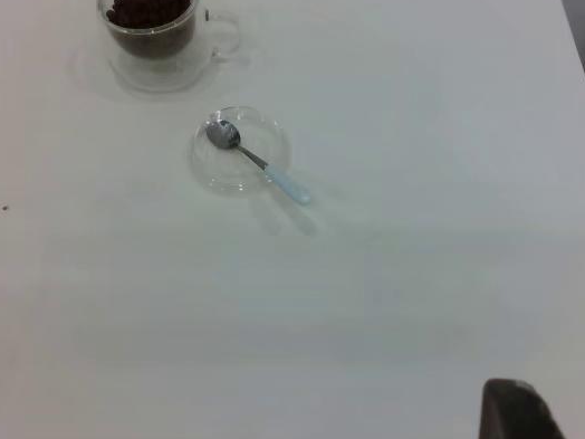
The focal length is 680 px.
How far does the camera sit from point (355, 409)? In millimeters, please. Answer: Its depth is about 463 millimeters.
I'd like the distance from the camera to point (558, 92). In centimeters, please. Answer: Roughly 61.9 centimeters.
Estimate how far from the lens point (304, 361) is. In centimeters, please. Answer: The depth is 48.3 centimeters.
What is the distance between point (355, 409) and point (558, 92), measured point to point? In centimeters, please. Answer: Roughly 35.2 centimeters in a straight line.
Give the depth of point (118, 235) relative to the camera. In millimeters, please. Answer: Its depth is about 545 millimeters.
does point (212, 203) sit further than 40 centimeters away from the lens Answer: yep
